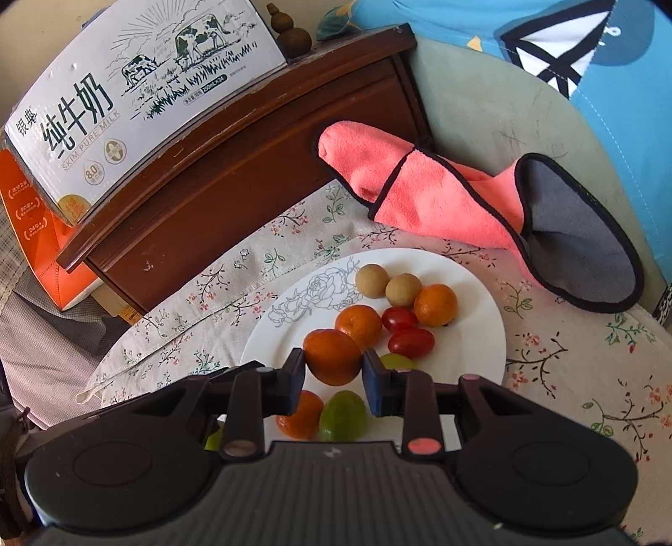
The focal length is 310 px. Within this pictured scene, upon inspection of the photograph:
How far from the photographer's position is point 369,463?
0.173 ft

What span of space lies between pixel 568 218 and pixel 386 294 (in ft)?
0.515

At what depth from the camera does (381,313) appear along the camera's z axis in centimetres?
24.4

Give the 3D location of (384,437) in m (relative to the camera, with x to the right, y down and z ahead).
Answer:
(0.032, 0.094, 0.173)

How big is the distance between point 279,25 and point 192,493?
0.547 m

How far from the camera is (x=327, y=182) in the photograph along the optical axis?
34.7cm

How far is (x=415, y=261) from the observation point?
25.5cm

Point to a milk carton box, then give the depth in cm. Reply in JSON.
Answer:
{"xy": [147, 97], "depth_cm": 26.0}

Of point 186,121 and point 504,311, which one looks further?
point 186,121

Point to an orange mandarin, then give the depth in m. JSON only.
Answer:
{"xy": [332, 356], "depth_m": 0.130}

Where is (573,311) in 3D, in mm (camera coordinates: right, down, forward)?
(168, 20, 170)

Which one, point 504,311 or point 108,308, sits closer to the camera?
point 504,311

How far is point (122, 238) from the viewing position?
304 millimetres

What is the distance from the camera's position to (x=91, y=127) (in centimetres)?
25.2

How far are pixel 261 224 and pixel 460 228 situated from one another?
0.220 m

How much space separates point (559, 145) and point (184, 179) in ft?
1.133

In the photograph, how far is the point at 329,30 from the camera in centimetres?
42.3

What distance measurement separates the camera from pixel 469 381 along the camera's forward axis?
3.38 inches

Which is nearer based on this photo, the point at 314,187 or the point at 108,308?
the point at 314,187
